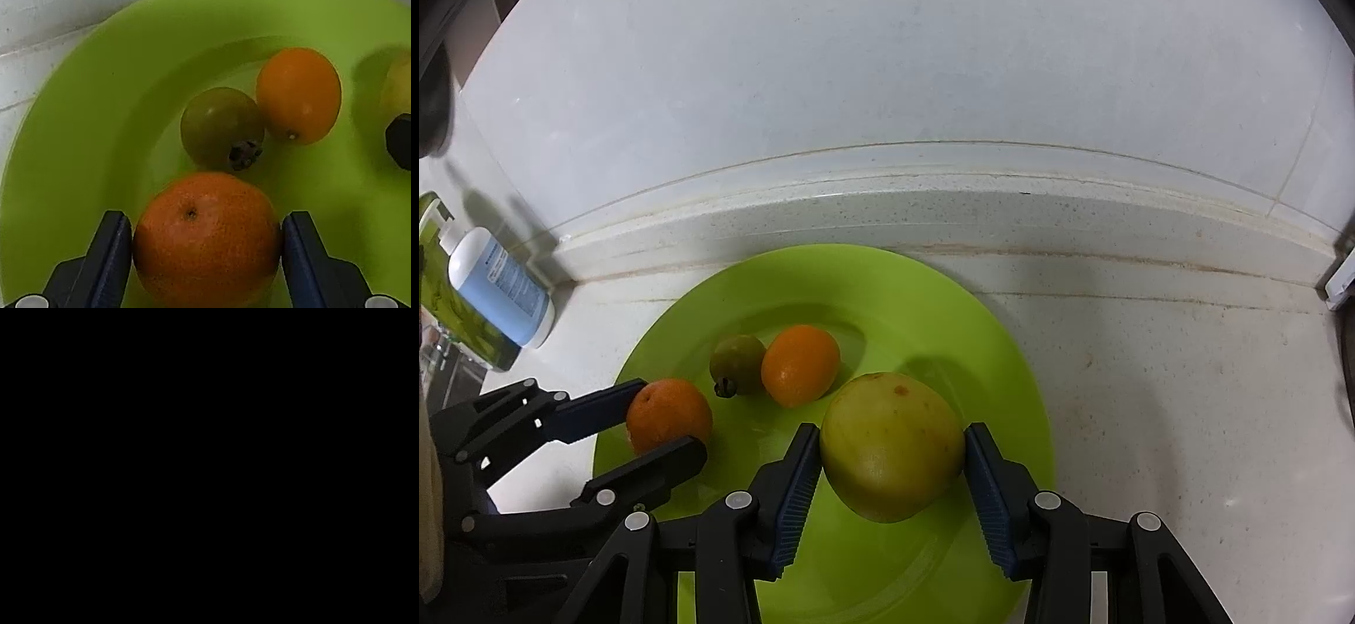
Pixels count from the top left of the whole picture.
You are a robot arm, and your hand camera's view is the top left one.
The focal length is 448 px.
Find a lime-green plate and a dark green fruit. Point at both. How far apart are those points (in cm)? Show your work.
Lime-green plate: at (81, 126), depth ≈ 15.2 cm
Dark green fruit: at (221, 127), depth ≈ 14.3 cm
Offset across the image ≈ 4.8 cm
Depth offset = 15.2 - 14.3 = 0.9 cm
Straight-line distance = √(offset across the image² + depth offset²) = √(4.8² + 0.9²) = 4.9 cm
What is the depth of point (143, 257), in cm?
10.8
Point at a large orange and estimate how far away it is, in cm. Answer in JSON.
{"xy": [206, 256], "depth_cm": 10.2}
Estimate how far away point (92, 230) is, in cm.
13.7
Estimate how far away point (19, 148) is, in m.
0.140
